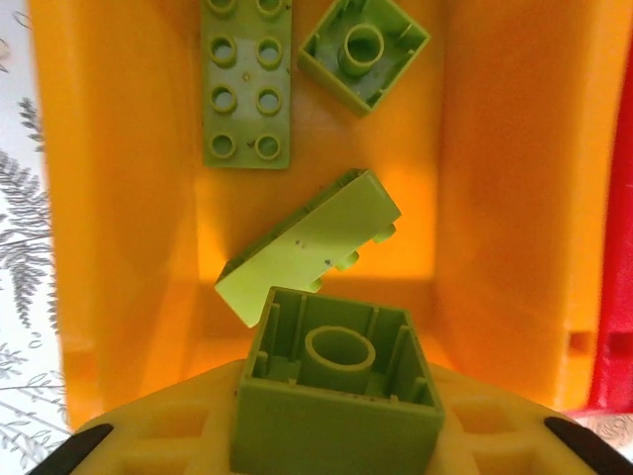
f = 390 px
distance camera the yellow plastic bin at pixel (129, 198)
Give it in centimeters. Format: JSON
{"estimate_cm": 9.3}

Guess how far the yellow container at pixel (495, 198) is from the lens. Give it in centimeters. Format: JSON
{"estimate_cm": 11.4}

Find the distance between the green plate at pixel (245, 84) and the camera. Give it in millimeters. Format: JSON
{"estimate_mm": 136}

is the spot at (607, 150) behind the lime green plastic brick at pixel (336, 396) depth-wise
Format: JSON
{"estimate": true}

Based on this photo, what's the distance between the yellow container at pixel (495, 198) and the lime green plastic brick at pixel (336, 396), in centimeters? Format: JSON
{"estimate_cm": 8.2}

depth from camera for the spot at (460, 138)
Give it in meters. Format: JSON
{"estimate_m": 0.135}

